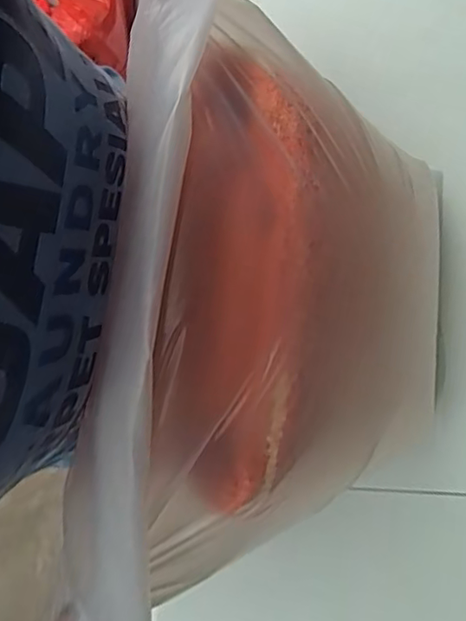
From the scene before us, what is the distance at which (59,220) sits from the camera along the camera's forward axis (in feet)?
0.828

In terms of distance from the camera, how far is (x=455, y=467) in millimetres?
763

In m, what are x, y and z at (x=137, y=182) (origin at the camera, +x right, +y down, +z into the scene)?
(-0.053, -0.076, 0.304)

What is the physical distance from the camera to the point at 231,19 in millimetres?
352

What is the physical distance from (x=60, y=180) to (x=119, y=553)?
0.654ft

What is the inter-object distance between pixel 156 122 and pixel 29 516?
147.0 centimetres

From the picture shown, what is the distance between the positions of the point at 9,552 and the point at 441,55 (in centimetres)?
147.1

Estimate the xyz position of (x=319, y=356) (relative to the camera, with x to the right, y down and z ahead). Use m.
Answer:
(0.059, 0.023, 0.384)

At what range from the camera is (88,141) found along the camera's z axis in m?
0.264

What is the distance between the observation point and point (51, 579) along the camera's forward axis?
5.508 feet

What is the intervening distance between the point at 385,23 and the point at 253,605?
2.901ft

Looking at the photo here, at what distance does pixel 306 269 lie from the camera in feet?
1.178

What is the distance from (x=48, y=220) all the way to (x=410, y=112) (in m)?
0.695

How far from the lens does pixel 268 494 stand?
0.382 metres

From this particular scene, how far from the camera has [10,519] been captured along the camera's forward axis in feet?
5.212

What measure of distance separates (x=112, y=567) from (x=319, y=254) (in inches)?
7.99

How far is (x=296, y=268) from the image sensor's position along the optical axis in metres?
0.356

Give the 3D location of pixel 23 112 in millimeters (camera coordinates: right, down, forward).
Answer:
(-82, -80, 208)
